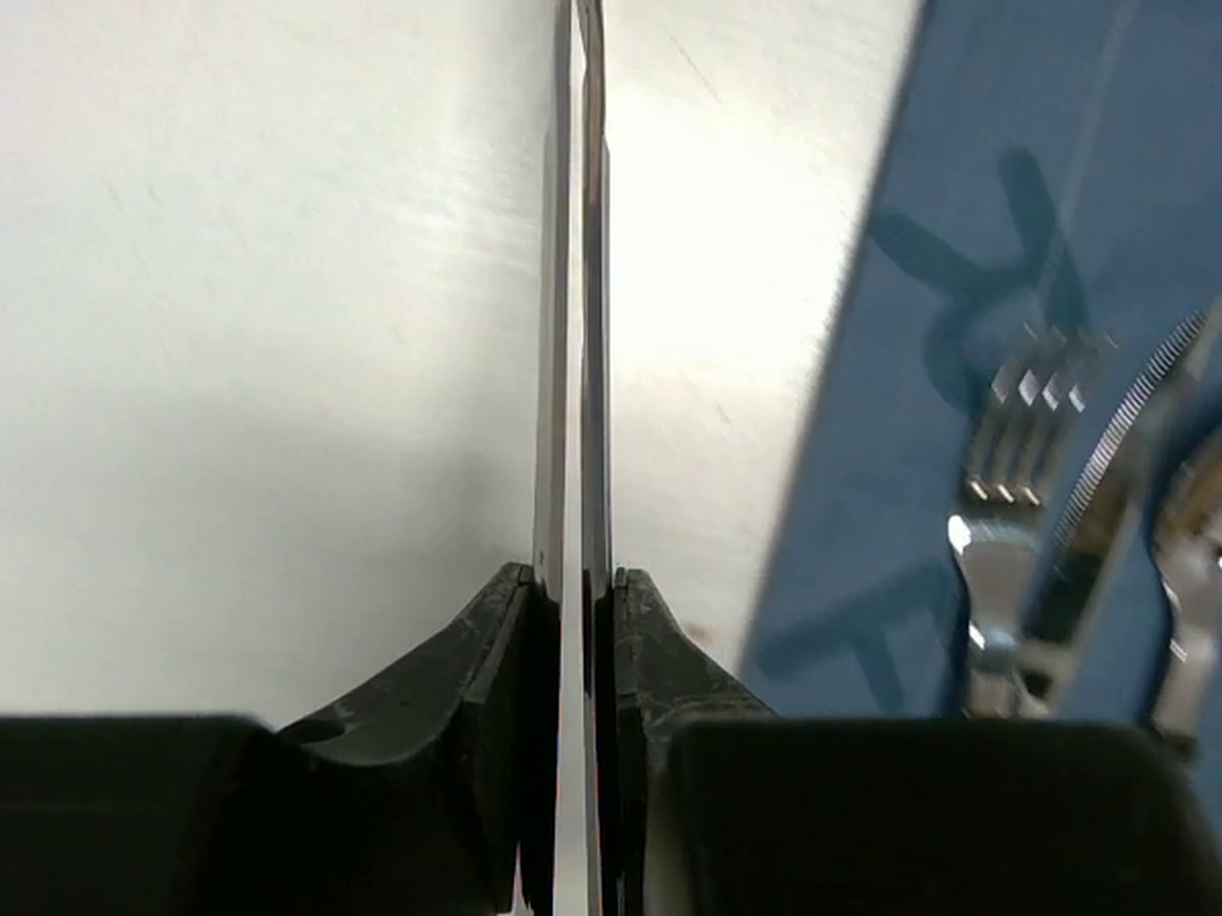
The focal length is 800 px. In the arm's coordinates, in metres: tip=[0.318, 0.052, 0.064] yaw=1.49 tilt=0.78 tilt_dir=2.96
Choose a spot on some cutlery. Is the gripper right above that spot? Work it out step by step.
Cutlery: pixel (1216, 519)
Spot straight below the gripper: (565, 542)
Offset right in the picture ≈ 0.163 m
Offset up in the picture ≈ 0.006 m
Picture right, in the arm's axes = (cos(yaw), sin(yaw)) = (cos(1.49), sin(1.49)) = (0.081, 0.997)
Picture up, in the arm's axes = (-sin(yaw), cos(yaw)) = (-0.997, 0.081)
Move = offset right · picture right + offset up · picture up = 0.163 · (0.081, 0.997) + 0.006 · (-0.997, 0.081) = (0.007, 0.163) m
New position = tip + move = (0.318, 0.052) + (0.007, 0.163) = (0.325, 0.215) m
Distance to move = √(0.007² + 0.163²) = 0.163 m
Lined up (within 0.02 m)? 0.163 ≥ 0.02, so no
